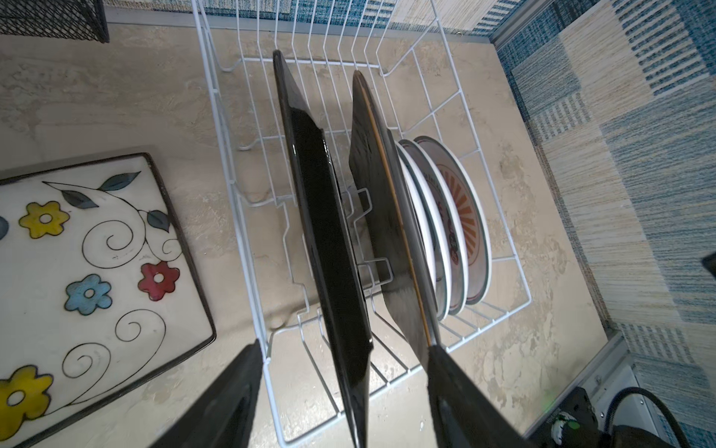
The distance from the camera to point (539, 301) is 498 mm.
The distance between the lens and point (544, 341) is 480 mm.
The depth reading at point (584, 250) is 610 mm.
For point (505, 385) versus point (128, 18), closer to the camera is point (128, 18).
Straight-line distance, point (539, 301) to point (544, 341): 68 mm.
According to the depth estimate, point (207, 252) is 299 mm from the camera.
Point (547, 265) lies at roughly 531 mm from the camera.
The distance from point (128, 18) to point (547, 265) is 817 mm.
